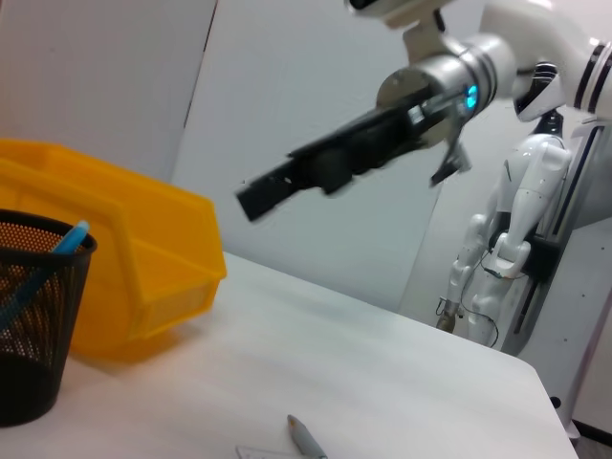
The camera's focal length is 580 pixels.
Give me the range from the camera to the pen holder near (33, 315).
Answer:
0.32 metres.
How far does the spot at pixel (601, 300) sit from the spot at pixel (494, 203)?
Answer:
It's about 0.47 metres.
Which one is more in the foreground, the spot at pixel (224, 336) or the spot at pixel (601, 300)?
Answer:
That would be the spot at pixel (224, 336).
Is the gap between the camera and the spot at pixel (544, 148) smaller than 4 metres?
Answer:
yep
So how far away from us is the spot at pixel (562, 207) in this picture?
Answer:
Its depth is about 1.88 metres.
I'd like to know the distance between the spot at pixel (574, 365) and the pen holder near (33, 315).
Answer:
approx 1.95 metres
